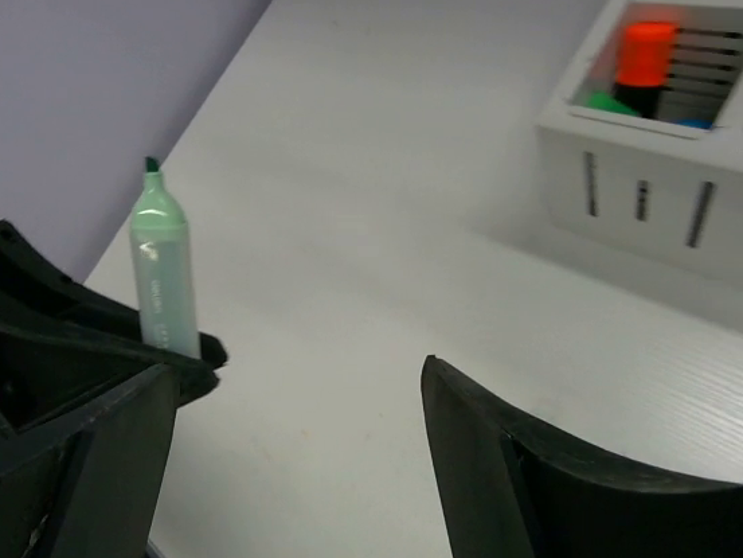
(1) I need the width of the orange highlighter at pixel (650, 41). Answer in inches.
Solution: About 1 inch.
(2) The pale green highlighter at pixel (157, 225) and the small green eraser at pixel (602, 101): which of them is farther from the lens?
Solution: The small green eraser.
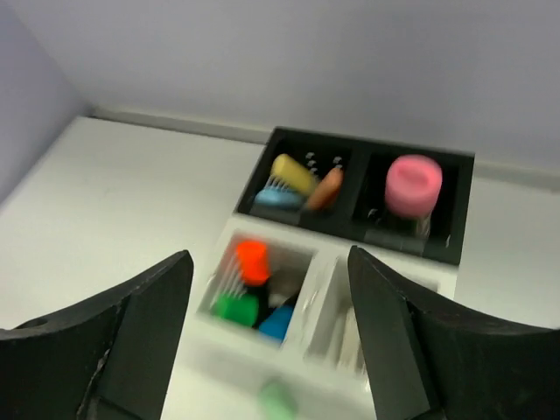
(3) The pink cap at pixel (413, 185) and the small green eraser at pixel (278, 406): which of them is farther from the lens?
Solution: The small green eraser.
